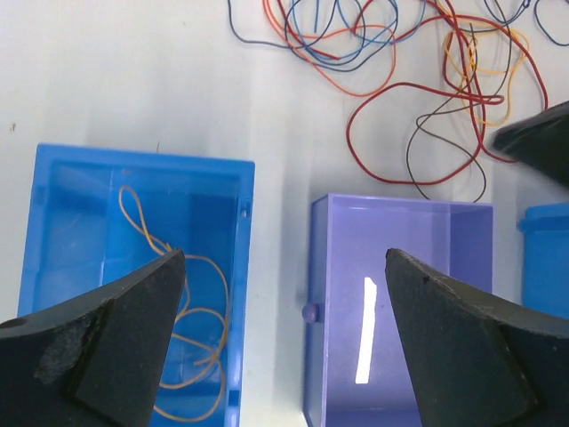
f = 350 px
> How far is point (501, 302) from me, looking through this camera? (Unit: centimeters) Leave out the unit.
8.8
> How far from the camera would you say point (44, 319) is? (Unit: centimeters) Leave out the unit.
7.7
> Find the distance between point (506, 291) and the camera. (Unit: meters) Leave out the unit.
0.408
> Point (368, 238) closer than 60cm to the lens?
yep
